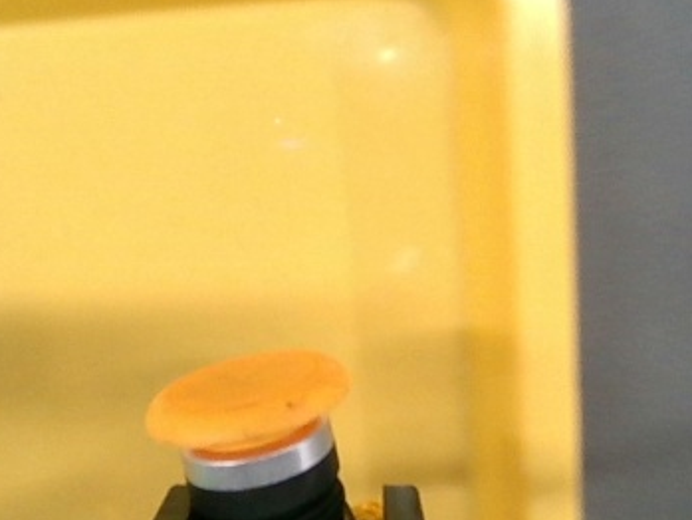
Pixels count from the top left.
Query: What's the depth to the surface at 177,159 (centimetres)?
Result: 21.0 cm
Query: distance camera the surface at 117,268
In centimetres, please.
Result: 21.5 cm
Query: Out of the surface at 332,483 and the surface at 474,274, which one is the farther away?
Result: The surface at 474,274
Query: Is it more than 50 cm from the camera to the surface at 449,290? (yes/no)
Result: No
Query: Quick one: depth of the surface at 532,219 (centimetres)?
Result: 19.2 cm
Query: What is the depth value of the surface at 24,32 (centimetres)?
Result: 20.3 cm
